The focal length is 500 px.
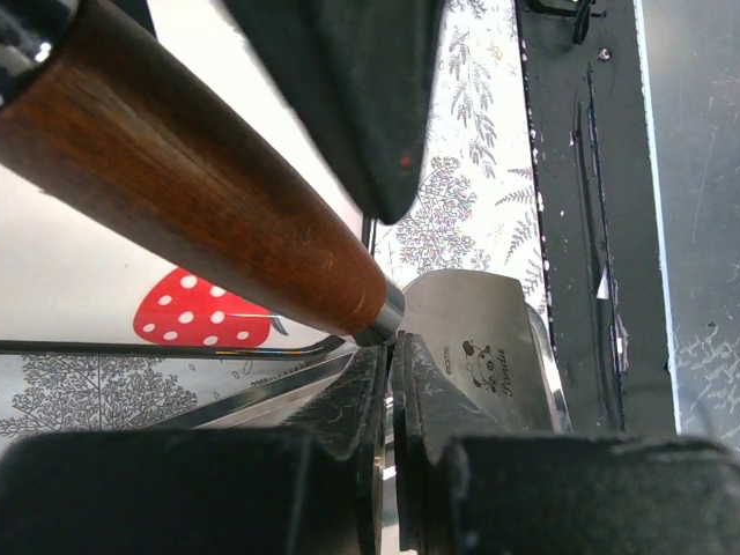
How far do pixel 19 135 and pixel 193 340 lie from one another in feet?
0.748

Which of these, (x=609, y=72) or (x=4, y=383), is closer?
(x=4, y=383)

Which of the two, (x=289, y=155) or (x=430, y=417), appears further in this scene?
(x=289, y=155)

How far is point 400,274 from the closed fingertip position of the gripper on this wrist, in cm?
18.4

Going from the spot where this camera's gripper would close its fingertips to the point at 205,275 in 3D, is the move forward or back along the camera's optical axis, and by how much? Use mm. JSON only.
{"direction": "back", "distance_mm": 59}

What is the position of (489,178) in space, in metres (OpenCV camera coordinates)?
(0.087, -0.072, 0.356)

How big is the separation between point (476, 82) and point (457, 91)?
0.061ft

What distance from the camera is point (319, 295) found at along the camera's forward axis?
4.01 inches

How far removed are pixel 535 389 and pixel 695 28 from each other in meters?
0.431

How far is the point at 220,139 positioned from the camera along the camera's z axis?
7.6 cm

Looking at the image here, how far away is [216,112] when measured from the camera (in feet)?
0.251

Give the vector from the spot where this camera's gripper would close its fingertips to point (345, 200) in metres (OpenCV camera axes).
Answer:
(-0.024, -0.069, 0.168)

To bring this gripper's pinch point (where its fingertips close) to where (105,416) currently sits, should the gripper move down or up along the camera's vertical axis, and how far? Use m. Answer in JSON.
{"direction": "down", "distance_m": 0.054}

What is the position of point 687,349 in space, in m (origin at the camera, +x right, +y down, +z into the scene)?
(0.280, 0.064, 0.416)

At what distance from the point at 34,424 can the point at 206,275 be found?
0.236 m

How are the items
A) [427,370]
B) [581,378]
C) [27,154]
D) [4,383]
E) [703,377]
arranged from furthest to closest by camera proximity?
[703,377]
[581,378]
[4,383]
[427,370]
[27,154]

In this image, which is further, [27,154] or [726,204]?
[726,204]

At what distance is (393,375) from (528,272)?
11.19 inches

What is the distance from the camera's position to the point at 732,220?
439mm

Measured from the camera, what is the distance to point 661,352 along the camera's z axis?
40.5 centimetres

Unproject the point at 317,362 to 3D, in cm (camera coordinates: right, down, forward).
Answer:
(-3.1, 5.1, 30.3)

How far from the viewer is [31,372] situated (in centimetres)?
26.3

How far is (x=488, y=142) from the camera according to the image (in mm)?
356

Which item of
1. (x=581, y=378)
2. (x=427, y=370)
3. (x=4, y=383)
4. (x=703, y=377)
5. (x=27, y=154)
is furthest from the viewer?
(x=703, y=377)

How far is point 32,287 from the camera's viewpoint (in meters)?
0.261

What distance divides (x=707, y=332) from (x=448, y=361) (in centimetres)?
37.3

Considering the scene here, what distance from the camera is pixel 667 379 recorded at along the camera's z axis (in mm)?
407
